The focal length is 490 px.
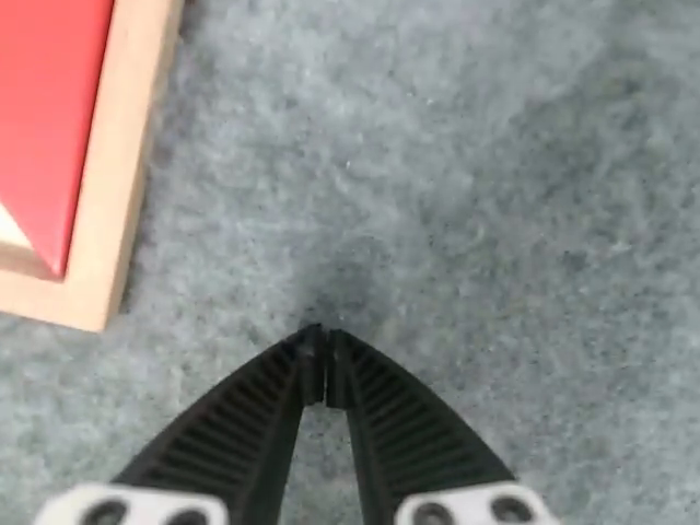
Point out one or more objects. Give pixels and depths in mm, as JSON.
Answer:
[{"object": "tray", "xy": [121, 176], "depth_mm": 99}]

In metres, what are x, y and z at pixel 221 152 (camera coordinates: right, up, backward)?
(-0.030, 0.024, -0.107)

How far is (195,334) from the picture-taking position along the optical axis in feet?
0.38

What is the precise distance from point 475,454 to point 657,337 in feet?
0.22

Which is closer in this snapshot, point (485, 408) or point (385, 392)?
point (385, 392)

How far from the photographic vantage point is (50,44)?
0.303 ft

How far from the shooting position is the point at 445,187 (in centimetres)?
11.0

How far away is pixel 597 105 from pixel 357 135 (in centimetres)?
5.3

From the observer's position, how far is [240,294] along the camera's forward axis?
114 millimetres

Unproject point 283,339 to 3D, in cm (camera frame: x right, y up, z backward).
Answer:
(-1.7, -1.7, -11.2)

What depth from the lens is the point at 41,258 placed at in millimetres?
108

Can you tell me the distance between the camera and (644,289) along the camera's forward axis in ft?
0.39

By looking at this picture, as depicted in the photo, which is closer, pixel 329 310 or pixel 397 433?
pixel 397 433

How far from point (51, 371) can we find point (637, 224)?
0.14 meters

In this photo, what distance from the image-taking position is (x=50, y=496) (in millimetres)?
124

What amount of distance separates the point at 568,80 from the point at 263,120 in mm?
66

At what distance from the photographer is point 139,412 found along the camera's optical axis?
0.12 meters
